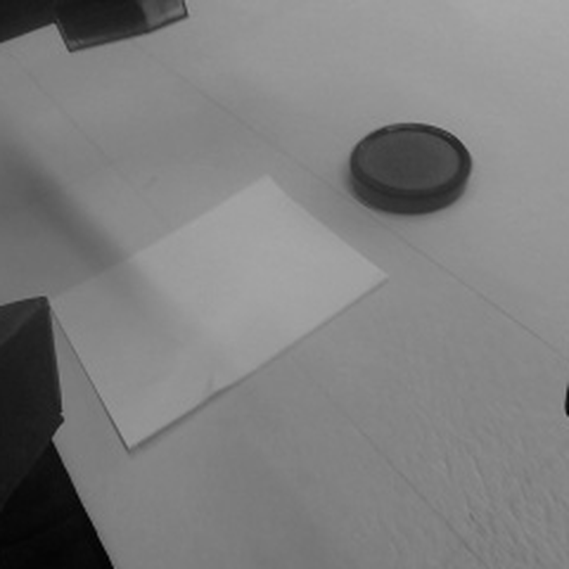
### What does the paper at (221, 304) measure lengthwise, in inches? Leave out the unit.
5.8

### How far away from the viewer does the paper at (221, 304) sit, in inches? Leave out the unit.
10.4

